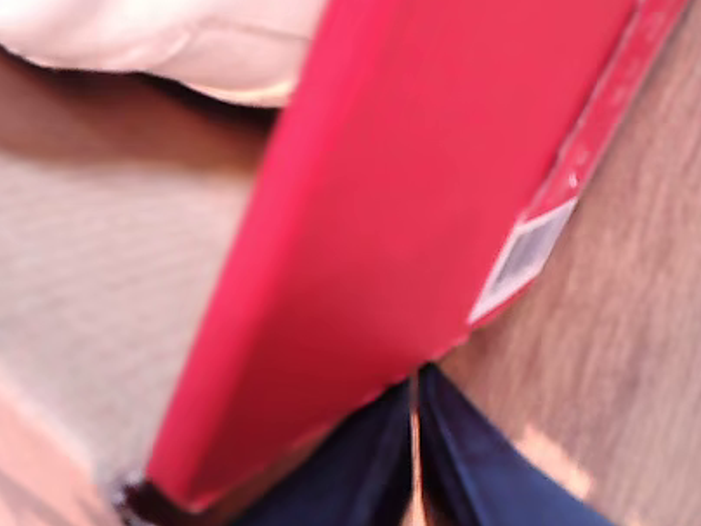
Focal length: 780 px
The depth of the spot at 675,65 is 6.1 inches.
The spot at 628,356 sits 6.7 inches from the camera.
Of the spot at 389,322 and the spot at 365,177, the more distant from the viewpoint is the spot at 389,322.
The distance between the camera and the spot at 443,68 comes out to 3.1 inches.
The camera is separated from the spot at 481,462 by 3.8 inches.
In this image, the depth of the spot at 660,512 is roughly 6.8 inches.
